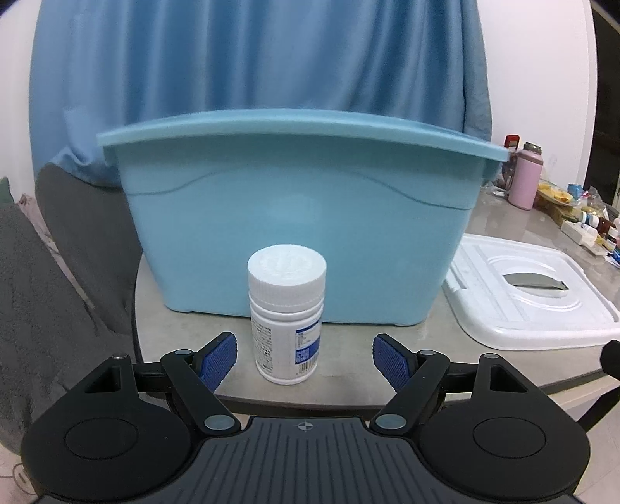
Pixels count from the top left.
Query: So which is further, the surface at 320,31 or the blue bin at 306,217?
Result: That would be the surface at 320,31.
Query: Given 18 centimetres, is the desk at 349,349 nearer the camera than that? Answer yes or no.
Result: No
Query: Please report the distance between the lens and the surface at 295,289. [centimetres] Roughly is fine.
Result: The depth is 16 centimetres.
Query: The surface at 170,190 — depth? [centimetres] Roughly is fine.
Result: Estimated at 18 centimetres.
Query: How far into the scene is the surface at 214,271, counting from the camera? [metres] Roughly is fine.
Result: 0.22 metres.
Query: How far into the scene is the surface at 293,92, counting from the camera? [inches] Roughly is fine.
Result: Somewhere near 27 inches.
